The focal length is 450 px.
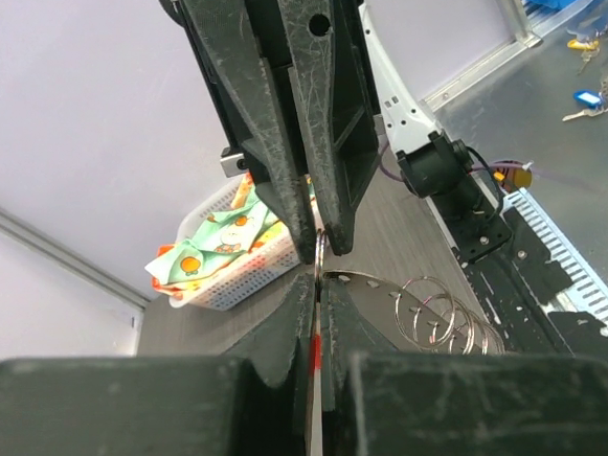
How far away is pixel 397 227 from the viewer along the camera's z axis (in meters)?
0.729

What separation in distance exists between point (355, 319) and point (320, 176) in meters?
0.057

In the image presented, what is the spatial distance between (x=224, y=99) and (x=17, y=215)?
0.939 m

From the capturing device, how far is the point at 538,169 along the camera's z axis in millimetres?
617

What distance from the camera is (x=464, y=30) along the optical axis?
2.635 feet

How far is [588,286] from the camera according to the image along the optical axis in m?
0.485

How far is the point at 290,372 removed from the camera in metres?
0.069

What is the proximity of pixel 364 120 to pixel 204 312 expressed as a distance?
0.799 m

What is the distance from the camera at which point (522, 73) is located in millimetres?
752

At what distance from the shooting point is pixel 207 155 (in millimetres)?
914

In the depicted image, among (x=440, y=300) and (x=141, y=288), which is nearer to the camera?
(x=440, y=300)

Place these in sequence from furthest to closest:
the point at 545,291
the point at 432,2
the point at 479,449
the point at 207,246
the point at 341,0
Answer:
the point at 207,246 → the point at 432,2 → the point at 545,291 → the point at 341,0 → the point at 479,449

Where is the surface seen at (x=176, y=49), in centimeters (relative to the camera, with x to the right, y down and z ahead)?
(-21.7, -30.4, 77.7)

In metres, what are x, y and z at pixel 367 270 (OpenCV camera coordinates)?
(0.102, 0.067, 0.716)

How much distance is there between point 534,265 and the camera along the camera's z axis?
1.766 ft

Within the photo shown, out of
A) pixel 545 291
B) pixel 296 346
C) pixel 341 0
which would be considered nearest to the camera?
pixel 296 346

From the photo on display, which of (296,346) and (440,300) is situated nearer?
(296,346)

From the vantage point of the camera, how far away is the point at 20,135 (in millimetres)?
842

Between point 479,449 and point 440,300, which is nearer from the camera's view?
point 479,449

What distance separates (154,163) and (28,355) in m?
0.422

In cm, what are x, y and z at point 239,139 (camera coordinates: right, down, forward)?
(-2.9, -3.9, 20.3)

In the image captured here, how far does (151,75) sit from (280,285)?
0.434m

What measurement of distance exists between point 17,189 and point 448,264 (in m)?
0.829
